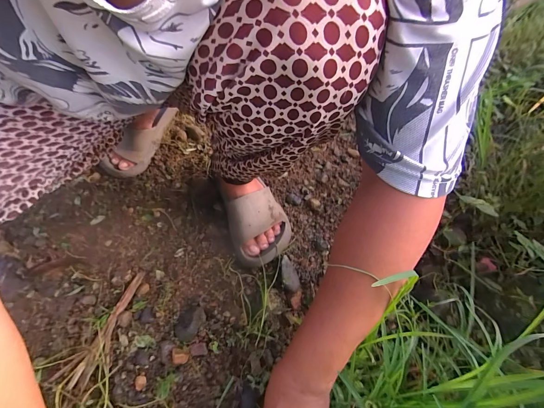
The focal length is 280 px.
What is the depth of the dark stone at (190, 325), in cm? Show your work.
Endpoints: (199, 306), (179, 340)
Physical span: about 6.4 cm
Span in the image = sqrt((199 - 179)^2 + (340 - 306)^2) = 39 px
Depth = focal length * physical span / span in the image = 280 * 6.4 / 39 = 45.9 cm
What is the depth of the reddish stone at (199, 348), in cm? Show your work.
Endpoints: (189, 349), (207, 349)
Physical span: about 2.8 cm
Span in the image = 207 - 189 = 18 px
Depth = focal length * physical span / span in the image = 280 * 2.8 / 18 = 43.6 cm
